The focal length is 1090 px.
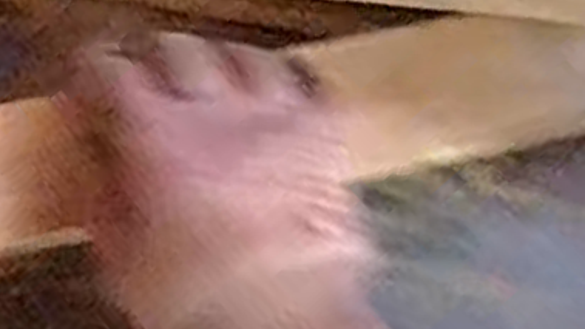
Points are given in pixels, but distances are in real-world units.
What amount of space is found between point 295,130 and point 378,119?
8.9 centimetres

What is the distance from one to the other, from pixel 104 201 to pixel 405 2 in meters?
0.18

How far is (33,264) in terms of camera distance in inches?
16.64

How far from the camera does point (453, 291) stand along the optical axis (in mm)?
498

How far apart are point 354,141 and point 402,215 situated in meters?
0.05

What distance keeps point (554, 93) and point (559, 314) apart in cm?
9.9

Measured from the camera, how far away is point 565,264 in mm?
514

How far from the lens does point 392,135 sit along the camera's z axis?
0.48m

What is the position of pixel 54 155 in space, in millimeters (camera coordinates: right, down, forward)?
(-93, -4, 423)

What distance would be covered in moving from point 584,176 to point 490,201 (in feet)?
0.16

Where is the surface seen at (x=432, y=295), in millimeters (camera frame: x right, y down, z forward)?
(62, 59, 495)

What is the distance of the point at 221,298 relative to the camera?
368 mm

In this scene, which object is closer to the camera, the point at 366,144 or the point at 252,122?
the point at 252,122

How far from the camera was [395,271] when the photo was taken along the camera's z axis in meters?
0.49

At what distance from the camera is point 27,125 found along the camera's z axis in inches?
17.18

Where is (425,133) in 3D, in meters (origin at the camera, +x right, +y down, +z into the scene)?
(0.058, -0.013, 0.487)

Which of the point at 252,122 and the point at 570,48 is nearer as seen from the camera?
the point at 252,122

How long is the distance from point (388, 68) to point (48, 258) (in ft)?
0.56

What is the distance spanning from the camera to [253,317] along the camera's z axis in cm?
36.4

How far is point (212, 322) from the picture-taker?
14.46 inches
